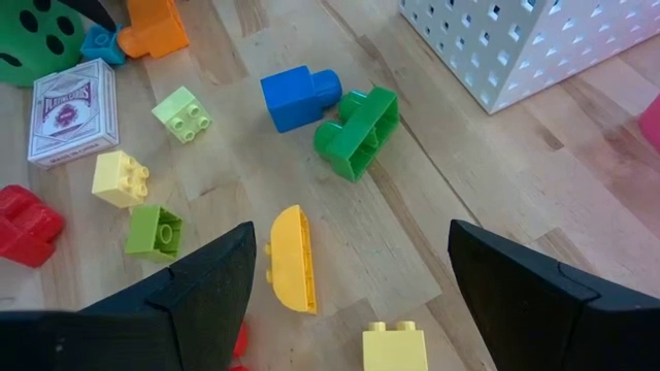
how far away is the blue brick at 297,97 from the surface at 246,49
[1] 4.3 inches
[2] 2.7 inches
[1] 4.3 inches
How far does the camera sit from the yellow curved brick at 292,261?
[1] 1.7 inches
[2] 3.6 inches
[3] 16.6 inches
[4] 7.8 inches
[4] 7.8 inches
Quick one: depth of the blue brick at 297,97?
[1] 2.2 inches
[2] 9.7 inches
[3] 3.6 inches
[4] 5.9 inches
[2] 9.7 inches
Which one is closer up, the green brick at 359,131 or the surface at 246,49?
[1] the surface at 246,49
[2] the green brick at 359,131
[2] the green brick at 359,131
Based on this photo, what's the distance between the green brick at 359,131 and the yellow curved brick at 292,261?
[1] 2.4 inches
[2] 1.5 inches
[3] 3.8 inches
[3] 3.8 inches
